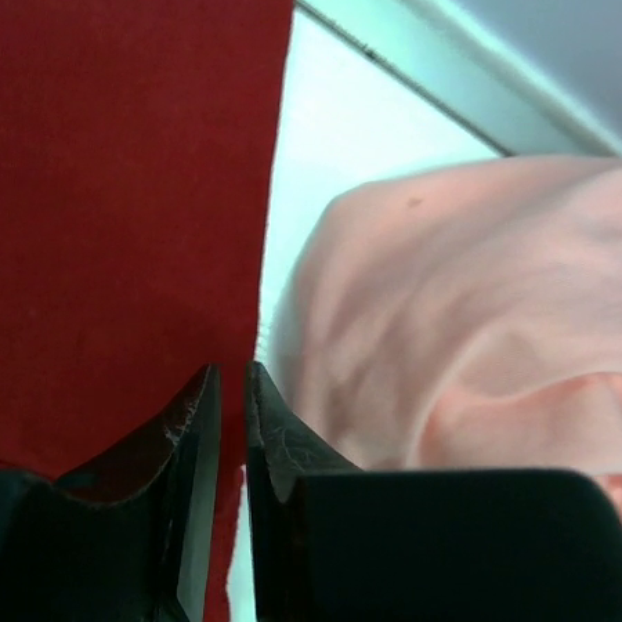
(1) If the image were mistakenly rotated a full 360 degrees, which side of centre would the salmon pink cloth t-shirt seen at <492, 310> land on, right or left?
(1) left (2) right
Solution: (2) right
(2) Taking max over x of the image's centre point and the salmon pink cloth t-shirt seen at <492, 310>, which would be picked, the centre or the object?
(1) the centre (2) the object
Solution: (2) the object
